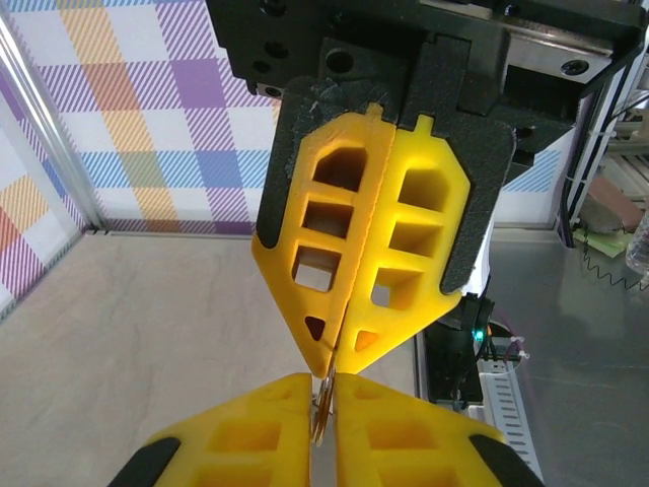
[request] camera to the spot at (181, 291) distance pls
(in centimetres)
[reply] 72.7
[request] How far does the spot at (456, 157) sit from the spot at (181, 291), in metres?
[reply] 0.708
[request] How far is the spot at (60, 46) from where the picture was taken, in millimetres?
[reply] 712
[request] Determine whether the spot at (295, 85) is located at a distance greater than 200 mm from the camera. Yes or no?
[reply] no
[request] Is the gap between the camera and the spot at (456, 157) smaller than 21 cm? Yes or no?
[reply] yes
